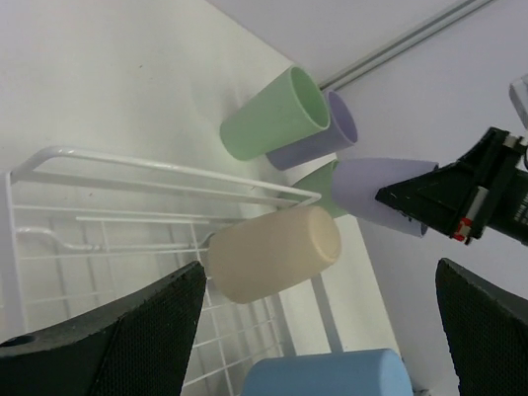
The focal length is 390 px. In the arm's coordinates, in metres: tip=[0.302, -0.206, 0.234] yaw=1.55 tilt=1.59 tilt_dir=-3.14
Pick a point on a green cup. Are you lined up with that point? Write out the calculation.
Green cup: at (288, 112)
Where the gripper would land if lowered vertically: (32, 383)
Error right in the image ≈ 0.088 m
Error up in the image ≈ 0.311 m
Image right, in the arm's axes = (cos(yaw), sin(yaw)) = (cos(1.55), sin(1.55)) = (0.021, 1.000)
Image up, in the arm's axes = (-sin(yaw), cos(yaw)) = (-1.000, 0.021)
Move = error right × image right + error up × image up = 0.088 × (0.021, 1.000) + 0.311 × (-1.000, 0.021) = (-0.309, 0.095) m
New position = tip + move = (0.302, -0.206) + (-0.309, 0.095) = (-0.007, -0.111) m
Length of the move = √((-0.309)² + 0.095²) = 0.323 m
Lined up (within 0.02 m)? 0.323 ≥ 0.02, so no
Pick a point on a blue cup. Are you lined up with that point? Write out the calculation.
Blue cup: at (351, 390)
Where the gripper would land if lowered vertically: (32, 383)
Error right in the image ≈ 0.155 m
Error up in the image ≈ 0.009 m
Image right, in the arm's axes = (cos(yaw), sin(yaw)) = (cos(1.55), sin(1.55)) = (0.021, 1.000)
Image up, in the arm's axes = (-sin(yaw), cos(yaw)) = (-1.000, 0.021)
Move = error right × image right + error up × image up = 0.155 × (0.021, 1.000) + 0.009 × (-1.000, 0.021) = (-0.006, 0.155) m
New position = tip + move = (0.302, -0.206) + (-0.006, 0.155) = (0.296, -0.051) m
Length of the move = √((-0.006)² + 0.155²) = 0.155 m
Lined up (within 0.02 m)? 0.155 ≥ 0.02, so no
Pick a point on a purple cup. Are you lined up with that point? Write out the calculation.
Purple cup: at (339, 136)
Where the gripper would land if lowered vertically: (32, 383)
Error right in the image ≈ 0.182 m
Error up in the image ≈ 0.359 m
Image right, in the arm's axes = (cos(yaw), sin(yaw)) = (cos(1.55), sin(1.55)) = (0.021, 1.000)
Image up, in the arm's axes = (-sin(yaw), cos(yaw)) = (-1.000, 0.021)
Move = error right × image right + error up × image up = 0.182 × (0.021, 1.000) + 0.359 × (-1.000, 0.021) = (-0.355, 0.190) m
New position = tip + move = (0.302, -0.206) + (-0.355, 0.190) = (-0.053, -0.016) m
Length of the move = √((-0.355)² + 0.190²) = 0.403 m
Lined up (within 0.02 m)? 0.403 ≥ 0.02, so no
